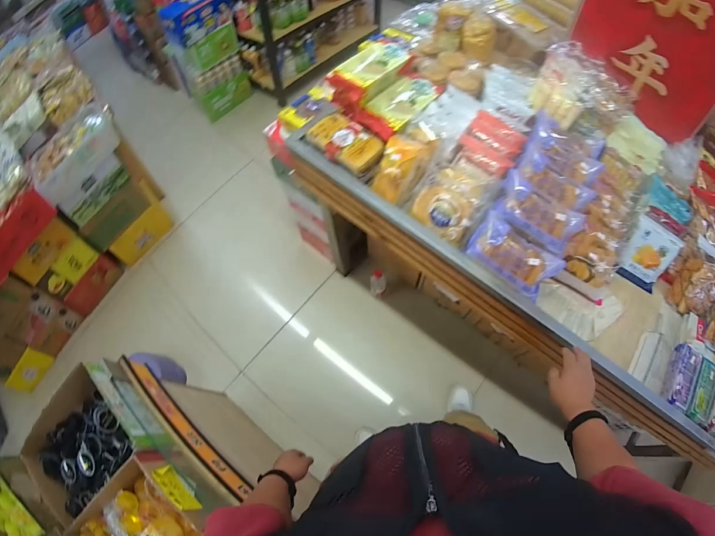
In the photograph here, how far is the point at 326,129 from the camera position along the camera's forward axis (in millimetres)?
828

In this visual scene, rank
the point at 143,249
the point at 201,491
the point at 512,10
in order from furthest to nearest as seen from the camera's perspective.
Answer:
the point at 143,249
the point at 512,10
the point at 201,491

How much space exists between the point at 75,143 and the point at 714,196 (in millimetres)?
2079

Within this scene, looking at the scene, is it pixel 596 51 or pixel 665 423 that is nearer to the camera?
pixel 665 423

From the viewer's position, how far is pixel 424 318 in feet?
4.818

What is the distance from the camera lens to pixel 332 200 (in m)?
0.954

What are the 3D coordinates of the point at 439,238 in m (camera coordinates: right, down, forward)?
(0.173, -0.062, 0.751)

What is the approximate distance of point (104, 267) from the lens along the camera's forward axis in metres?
1.413

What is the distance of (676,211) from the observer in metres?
0.658

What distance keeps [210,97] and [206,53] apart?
297 mm

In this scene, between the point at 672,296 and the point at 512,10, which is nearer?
the point at 672,296

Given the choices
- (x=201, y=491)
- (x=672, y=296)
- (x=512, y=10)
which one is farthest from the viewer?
(x=512, y=10)

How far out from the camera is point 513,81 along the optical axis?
31.76 inches

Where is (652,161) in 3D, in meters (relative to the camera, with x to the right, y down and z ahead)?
(0.790, -0.265, 0.695)

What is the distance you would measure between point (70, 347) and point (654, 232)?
7.533ft

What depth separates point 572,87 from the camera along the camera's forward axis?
2.291 feet

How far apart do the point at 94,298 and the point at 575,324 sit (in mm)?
1913

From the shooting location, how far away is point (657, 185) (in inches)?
27.22

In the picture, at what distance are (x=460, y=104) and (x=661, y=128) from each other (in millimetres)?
634

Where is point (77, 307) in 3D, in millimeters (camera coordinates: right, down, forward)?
(-1363, 233, 1357)

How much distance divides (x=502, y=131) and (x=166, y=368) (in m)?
1.410

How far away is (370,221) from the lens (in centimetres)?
87.5
